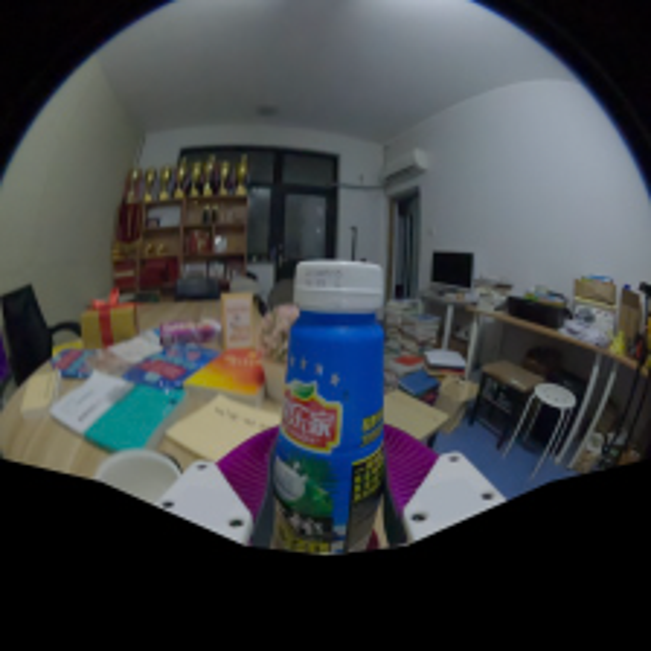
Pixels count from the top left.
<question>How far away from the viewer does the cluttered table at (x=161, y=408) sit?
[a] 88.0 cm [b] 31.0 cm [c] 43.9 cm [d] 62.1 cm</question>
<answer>b</answer>
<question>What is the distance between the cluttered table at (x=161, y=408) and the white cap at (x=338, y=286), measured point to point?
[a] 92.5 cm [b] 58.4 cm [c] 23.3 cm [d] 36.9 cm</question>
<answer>d</answer>
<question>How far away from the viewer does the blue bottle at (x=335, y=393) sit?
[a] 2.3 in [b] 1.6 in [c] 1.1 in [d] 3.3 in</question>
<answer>d</answer>
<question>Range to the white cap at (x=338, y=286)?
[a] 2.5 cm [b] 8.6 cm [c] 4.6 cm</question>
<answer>b</answer>
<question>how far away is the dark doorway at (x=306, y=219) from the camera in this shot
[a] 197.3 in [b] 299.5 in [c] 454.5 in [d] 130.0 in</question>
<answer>d</answer>
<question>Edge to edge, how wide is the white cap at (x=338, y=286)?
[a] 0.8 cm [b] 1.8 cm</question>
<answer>b</answer>
